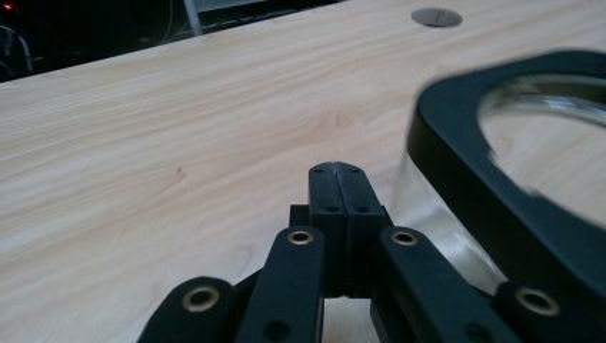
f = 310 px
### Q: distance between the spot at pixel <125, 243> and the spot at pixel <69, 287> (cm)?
2.8 cm

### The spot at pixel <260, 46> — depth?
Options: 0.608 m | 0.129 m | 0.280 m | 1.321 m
0.280 m

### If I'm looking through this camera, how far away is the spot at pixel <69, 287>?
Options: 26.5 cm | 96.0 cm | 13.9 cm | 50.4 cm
13.9 cm

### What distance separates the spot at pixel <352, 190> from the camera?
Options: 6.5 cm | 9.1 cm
9.1 cm

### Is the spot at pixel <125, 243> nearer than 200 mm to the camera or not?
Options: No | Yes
Yes

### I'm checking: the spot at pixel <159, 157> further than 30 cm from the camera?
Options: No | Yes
No

